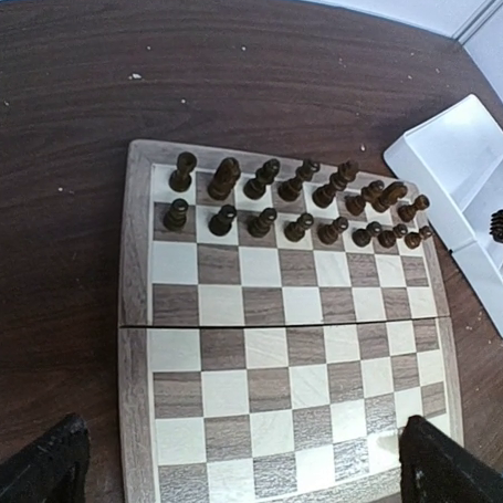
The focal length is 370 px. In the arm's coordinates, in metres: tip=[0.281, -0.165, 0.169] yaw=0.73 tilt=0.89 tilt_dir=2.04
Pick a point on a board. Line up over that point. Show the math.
Board: pixel (280, 359)
Where the gripper would land: (177, 420)
Gap right in the picture ~ 0.068 m
Gap up in the picture ~ 0.042 m
Picture right, in the arm's axes = (cos(yaw), sin(yaw)) = (cos(0.73), sin(0.73)) = (0.745, 0.667)
Picture up, in the arm's axes = (-sin(yaw), cos(yaw)) = (-0.667, 0.745)
Move = gap right * picture right + gap up * picture up = 0.068 * (0.745, 0.667) + 0.042 * (-0.667, 0.745) = (0.023, 0.077) m
New position = tip + move = (0.281, -0.165) + (0.023, 0.077) = (0.304, -0.088) m
Distance to move = sqrt(0.023**2 + 0.077**2) = 0.080 m
Already lined up (within 0.02 m)? 0.080 >= 0.02, so no
